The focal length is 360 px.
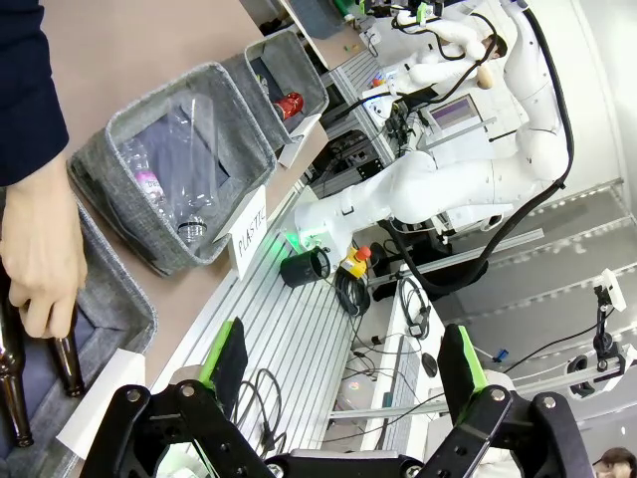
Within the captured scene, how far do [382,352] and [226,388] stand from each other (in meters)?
0.981

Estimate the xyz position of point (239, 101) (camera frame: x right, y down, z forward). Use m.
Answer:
(-0.133, -0.242, 0.568)

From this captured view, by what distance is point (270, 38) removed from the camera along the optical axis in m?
0.715

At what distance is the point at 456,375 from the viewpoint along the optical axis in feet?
0.379

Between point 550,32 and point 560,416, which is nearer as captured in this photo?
point 560,416

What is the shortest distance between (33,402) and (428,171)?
2.776ft

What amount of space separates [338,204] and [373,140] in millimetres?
1166

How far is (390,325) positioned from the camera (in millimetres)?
1089

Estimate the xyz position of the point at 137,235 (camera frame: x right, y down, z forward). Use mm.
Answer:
(-230, -11, 421)

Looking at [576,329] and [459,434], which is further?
[576,329]

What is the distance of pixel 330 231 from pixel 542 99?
0.619 meters

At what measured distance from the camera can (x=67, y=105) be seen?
0.399m

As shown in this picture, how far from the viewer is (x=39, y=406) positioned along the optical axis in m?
0.280

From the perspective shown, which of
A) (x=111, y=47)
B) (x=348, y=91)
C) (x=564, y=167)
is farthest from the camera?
(x=348, y=91)

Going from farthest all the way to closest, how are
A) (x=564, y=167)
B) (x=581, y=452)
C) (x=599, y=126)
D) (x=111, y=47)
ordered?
1. (x=599, y=126)
2. (x=564, y=167)
3. (x=111, y=47)
4. (x=581, y=452)

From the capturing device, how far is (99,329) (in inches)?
14.64

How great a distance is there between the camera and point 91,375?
13.24 inches

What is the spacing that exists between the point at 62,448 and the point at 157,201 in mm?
358

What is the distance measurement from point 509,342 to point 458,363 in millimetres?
3871

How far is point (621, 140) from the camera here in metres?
3.121

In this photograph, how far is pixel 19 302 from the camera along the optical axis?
243 mm

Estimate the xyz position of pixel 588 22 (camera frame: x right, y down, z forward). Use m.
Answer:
(2.842, -2.332, 2.471)
